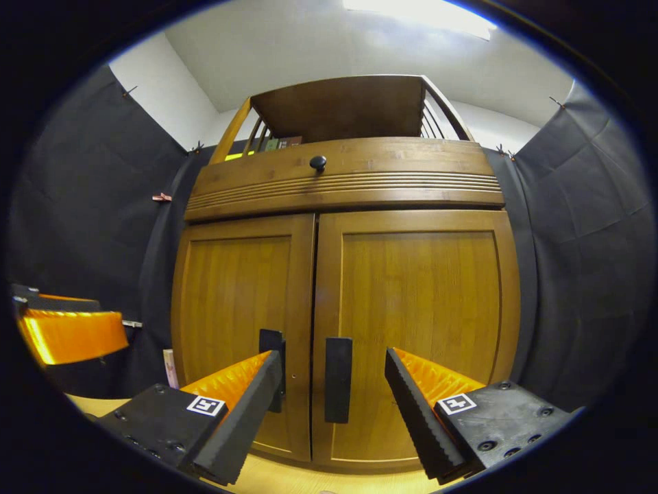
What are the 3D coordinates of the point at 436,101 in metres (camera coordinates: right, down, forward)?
(0.273, -0.426, 0.394)

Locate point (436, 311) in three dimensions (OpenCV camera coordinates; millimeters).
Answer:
(125, 84, 224)

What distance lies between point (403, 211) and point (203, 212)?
1.070ft

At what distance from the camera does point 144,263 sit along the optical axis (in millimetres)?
708

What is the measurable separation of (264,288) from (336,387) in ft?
0.561

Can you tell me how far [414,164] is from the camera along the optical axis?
290 millimetres

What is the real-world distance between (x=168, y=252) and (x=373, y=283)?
0.960 m

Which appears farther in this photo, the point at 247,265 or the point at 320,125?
the point at 320,125

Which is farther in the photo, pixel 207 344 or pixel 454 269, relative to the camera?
pixel 207 344

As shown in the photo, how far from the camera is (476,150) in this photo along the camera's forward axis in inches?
10.89

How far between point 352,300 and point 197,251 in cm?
27.1

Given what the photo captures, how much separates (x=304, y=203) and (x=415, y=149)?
20.2 cm

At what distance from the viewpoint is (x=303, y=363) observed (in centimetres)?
24.3

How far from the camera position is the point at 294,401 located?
0.754 feet

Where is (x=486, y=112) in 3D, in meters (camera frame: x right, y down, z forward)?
(1.511, -1.491, 1.323)

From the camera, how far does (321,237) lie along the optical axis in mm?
284

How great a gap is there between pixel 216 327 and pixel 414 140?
46.0 centimetres

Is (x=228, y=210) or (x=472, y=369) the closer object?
(x=472, y=369)

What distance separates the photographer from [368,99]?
0.559 meters

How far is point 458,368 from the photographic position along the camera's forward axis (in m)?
0.193

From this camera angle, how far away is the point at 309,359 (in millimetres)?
244

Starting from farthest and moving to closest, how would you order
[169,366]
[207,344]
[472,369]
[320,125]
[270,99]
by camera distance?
1. [320,125]
2. [270,99]
3. [169,366]
4. [207,344]
5. [472,369]

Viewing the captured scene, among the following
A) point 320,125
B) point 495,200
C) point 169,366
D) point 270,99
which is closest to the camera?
point 495,200
